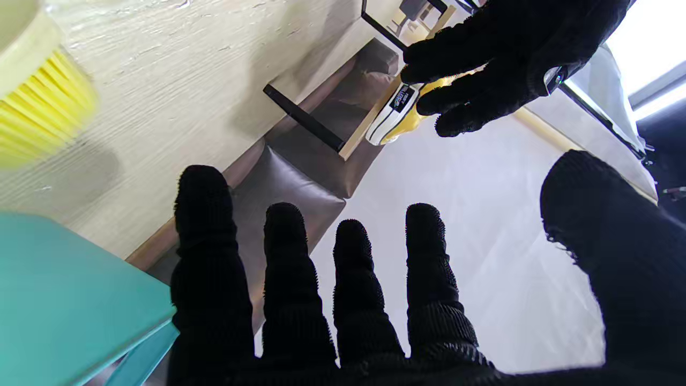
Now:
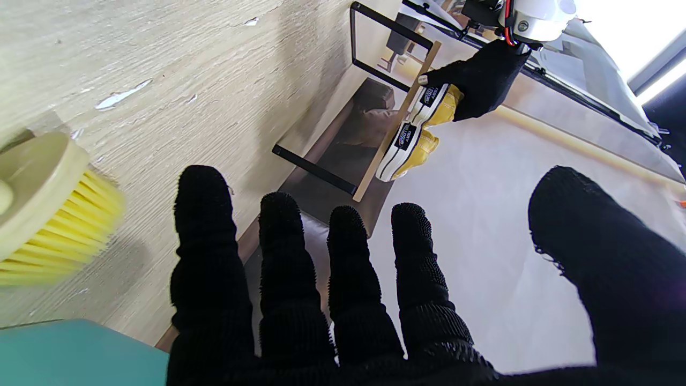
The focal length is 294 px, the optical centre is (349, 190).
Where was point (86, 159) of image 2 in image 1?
[58, 38]
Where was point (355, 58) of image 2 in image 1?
[364, 11]
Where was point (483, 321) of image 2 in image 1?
hidden
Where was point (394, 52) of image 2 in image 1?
[406, 17]
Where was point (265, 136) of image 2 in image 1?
[257, 71]
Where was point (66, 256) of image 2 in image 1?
[28, 140]
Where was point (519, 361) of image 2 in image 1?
hidden
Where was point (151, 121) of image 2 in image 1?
[136, 18]
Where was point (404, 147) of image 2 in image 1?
[398, 109]
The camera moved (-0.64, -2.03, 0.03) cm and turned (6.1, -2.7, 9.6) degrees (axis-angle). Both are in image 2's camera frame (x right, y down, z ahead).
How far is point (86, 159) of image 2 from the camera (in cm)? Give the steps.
In image 1: (58, 38)
Lens distortion: too large to triangulate
Estimated depth ≈ 15.9 cm
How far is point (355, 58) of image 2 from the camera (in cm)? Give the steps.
In image 1: (364, 11)
Lens distortion: small
With the camera's turn undone = (364, 11) rotated by (-6.1, 2.7, -9.6) degrees = (351, 50)
Shift in y = 50 - 58 = -8 px, too small to triangulate
Estimated depth ≈ 65.5 cm
